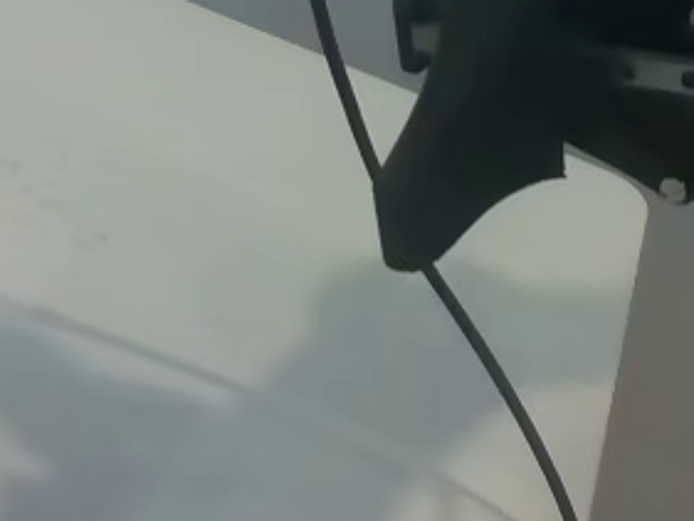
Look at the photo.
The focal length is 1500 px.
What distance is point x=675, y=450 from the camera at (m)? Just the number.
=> 1.487
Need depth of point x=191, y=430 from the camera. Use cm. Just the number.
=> 52.2
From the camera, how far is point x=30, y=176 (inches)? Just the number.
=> 25.2
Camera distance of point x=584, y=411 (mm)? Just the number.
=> 604
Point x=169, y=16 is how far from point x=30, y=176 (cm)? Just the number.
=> 22.0
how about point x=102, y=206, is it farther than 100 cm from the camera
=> No.
